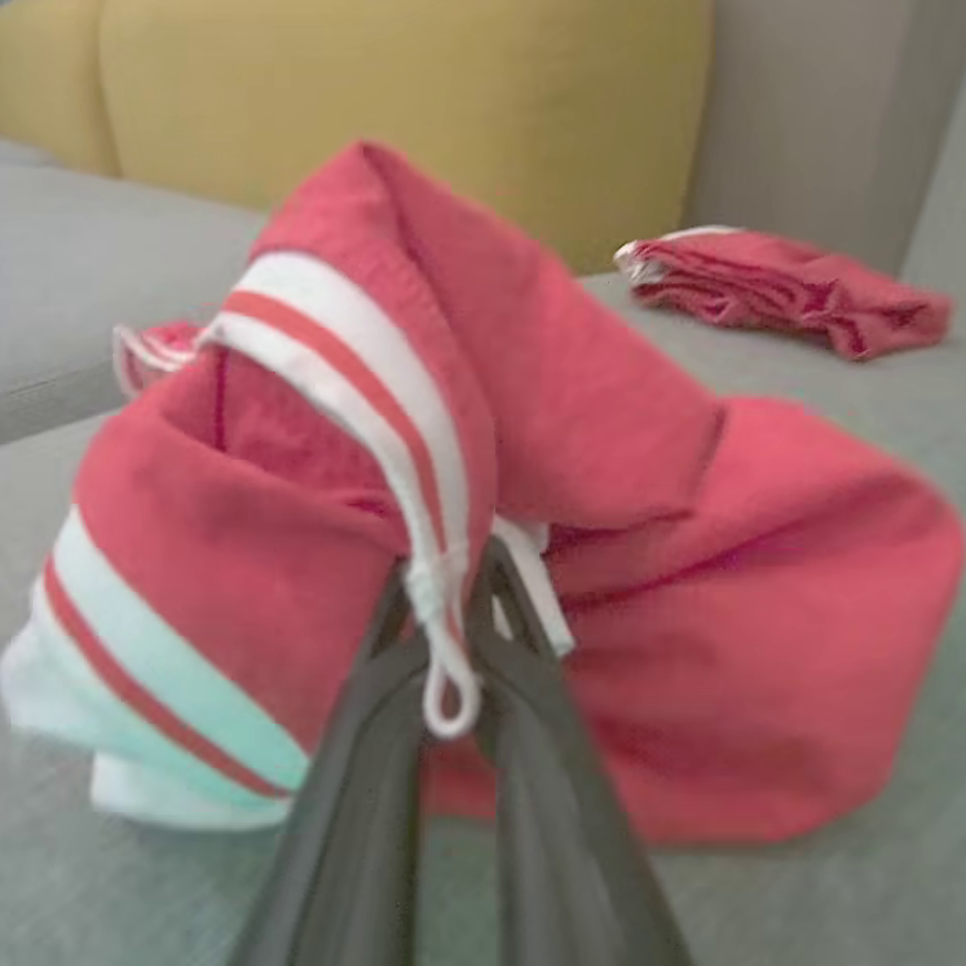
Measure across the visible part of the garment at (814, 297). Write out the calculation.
Real size ≈ 20.3 cm
Opposite edges: (621, 248), (945, 331)
Size in pixels = √((945 − 621)² + (331 − 248)²) = 334 px
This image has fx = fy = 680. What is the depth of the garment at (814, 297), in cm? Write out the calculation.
Distance from the camera = focal length × real size / size in pixels = 680 × 20.3 / 334 = 41.3 cm
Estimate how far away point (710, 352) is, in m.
0.364
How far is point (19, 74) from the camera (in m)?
1.589
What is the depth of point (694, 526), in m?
0.158
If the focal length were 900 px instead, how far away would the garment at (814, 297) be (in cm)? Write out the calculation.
Distance from the camera = focal length × real size / size in pixels = 900 × 20.3 / 334 = 54.7 cm
